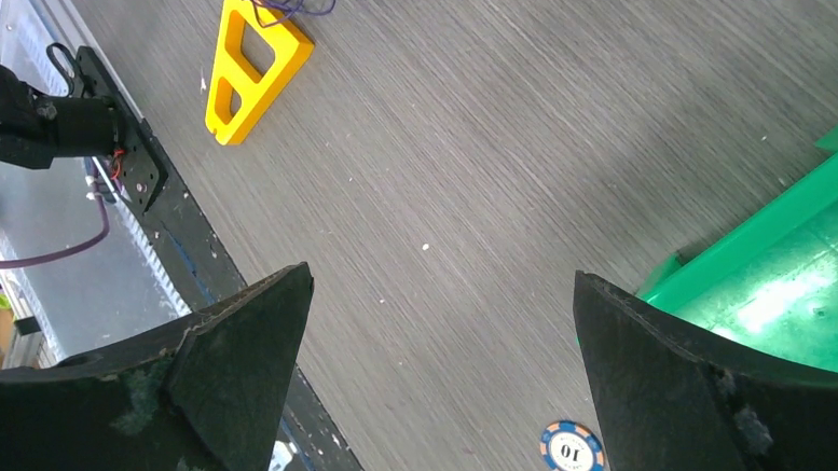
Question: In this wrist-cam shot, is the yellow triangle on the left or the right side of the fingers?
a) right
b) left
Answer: b) left

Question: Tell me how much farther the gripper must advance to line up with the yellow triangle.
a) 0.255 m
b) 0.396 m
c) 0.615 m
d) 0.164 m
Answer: a) 0.255 m

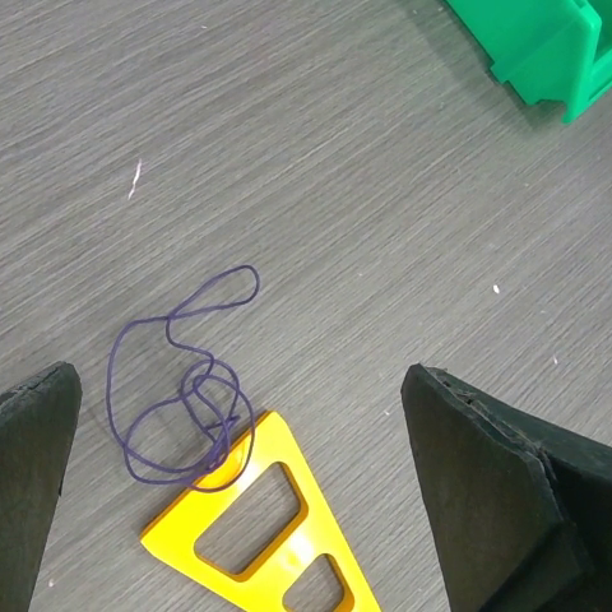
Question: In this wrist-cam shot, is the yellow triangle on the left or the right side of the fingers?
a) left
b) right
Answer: a) left

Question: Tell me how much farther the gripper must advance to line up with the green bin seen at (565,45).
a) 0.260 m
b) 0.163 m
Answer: a) 0.260 m

